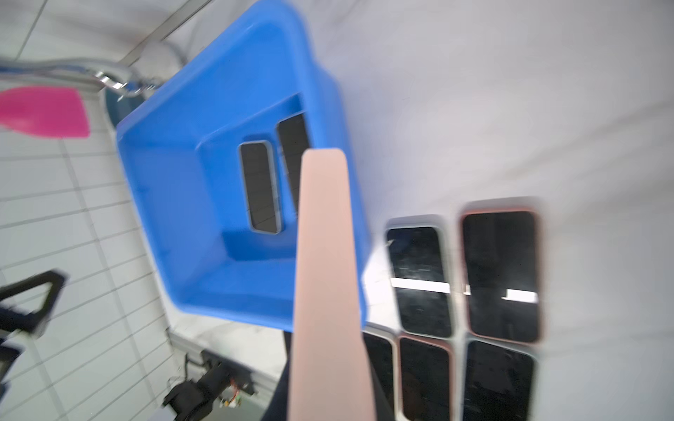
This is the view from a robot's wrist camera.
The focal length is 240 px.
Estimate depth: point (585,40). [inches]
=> Roughly 7.8 inches from the viewpoint.
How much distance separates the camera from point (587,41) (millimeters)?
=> The camera is 197 millimeters from point (587,41).
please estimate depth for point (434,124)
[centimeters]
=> Roughly 26.5 centimeters.
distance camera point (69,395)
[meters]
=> I'd estimate 0.602 meters.
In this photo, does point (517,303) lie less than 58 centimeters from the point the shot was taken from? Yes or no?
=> yes
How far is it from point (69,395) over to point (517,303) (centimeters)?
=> I get 100.0 centimeters.
